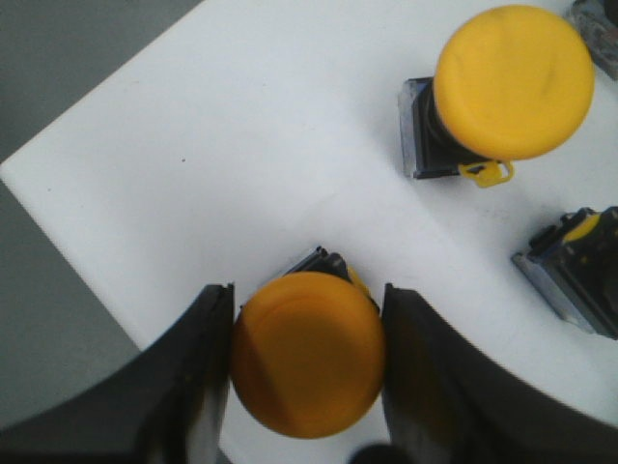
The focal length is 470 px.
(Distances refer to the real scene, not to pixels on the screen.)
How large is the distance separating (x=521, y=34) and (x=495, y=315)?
112 mm

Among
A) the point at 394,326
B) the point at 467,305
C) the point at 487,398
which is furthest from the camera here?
the point at 467,305

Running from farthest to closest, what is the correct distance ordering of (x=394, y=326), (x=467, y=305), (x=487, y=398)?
1. (x=467, y=305)
2. (x=394, y=326)
3. (x=487, y=398)

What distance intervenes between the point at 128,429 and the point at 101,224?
0.466ft

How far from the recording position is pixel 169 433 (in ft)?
0.22

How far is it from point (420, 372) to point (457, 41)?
7.7cm

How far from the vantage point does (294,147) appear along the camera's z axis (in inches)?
7.39

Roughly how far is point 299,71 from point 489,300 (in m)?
0.12

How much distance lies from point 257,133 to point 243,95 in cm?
1.6

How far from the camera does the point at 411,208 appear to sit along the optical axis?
0.614 ft

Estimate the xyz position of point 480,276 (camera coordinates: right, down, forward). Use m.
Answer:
(0.067, 0.026, 0.187)

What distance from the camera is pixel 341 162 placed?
0.19 metres

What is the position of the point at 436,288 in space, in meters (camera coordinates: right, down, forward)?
(0.050, 0.031, 0.187)

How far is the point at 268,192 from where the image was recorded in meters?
0.19

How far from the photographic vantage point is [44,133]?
18.8cm

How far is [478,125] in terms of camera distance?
0.11 m

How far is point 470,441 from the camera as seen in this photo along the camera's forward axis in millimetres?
69

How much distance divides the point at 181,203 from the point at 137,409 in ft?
0.42

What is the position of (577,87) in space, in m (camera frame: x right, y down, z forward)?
(0.064, -0.029, 0.114)

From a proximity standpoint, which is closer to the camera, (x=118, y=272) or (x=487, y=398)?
(x=487, y=398)

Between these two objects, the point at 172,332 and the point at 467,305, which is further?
the point at 467,305

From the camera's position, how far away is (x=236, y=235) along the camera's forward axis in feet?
0.61

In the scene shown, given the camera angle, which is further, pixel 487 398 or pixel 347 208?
pixel 347 208
